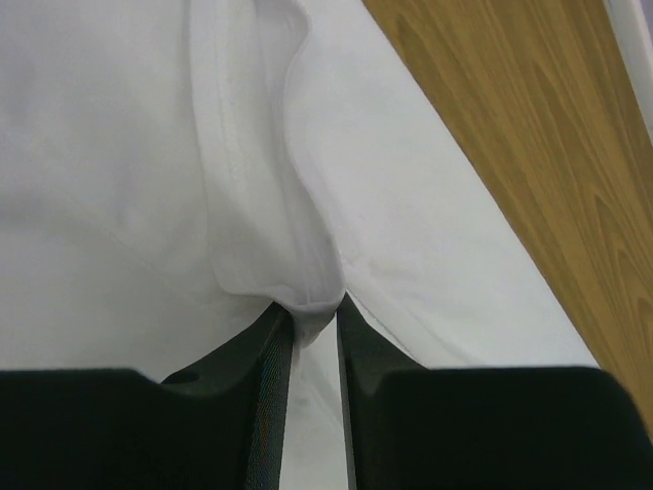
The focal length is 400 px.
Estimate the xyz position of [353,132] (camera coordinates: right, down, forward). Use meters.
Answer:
(0.013, -0.053, 0.189)

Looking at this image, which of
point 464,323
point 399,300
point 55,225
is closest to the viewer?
point 55,225

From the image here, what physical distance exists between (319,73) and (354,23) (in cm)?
3.2

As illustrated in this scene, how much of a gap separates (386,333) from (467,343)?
0.054 m

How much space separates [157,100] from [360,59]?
9.4 cm

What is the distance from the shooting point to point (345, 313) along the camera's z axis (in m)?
0.121

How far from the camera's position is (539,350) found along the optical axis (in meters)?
0.249

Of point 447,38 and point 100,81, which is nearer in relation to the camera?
point 100,81

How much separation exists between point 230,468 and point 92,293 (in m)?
0.111

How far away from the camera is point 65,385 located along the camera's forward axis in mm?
34

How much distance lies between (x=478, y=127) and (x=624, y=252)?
0.155 meters

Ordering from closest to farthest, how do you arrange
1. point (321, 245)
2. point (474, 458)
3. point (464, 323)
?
point (474, 458) < point (321, 245) < point (464, 323)

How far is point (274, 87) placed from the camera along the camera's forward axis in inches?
6.61

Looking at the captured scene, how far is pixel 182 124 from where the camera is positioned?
0.508ft

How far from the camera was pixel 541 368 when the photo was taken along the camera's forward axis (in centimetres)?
3.5

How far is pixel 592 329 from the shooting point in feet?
0.896

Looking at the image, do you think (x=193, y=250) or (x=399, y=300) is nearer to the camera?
(x=193, y=250)

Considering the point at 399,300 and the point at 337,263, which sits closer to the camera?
the point at 337,263

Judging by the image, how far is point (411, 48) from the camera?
200 millimetres

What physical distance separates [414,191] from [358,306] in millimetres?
65

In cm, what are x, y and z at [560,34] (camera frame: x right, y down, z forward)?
(13.9, -12.5, 23.7)

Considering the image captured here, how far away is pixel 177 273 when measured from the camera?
0.516 ft

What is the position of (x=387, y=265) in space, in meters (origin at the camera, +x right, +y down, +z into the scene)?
(0.030, 0.010, 0.198)
